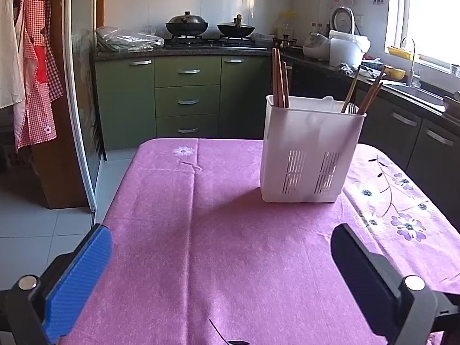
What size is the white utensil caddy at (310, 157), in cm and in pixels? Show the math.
Actual span ~ 16.5 cm
Edge pixels: (307, 202), (316, 99)
Apparent span = sqrt((316 - 307)**2 + (202 - 99)**2) = 103 px
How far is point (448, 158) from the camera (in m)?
0.699
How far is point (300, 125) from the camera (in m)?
0.348
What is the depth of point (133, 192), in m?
0.421
